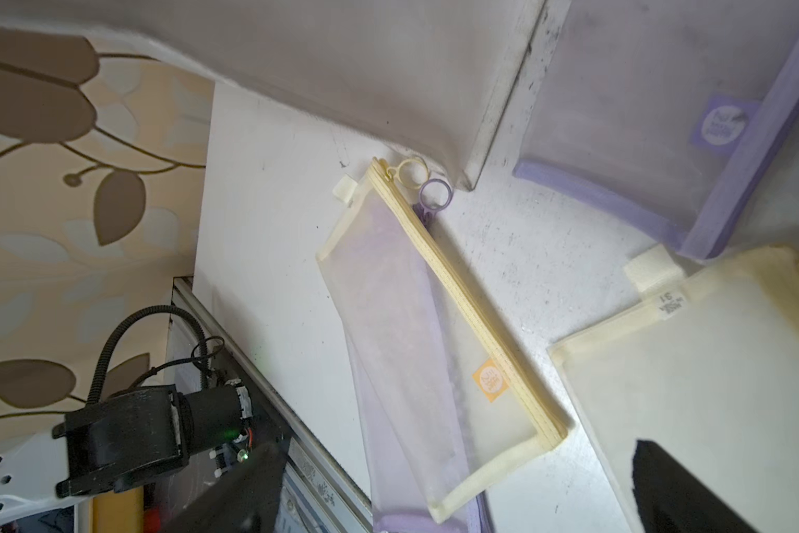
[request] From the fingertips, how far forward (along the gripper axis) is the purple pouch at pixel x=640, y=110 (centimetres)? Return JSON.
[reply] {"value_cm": 14}
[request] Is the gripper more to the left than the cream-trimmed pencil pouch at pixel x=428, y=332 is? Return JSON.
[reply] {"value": false}
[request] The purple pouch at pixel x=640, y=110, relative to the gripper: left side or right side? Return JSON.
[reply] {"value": "right"}
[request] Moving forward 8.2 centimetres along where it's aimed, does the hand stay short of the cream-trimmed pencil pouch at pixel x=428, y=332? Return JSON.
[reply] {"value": true}
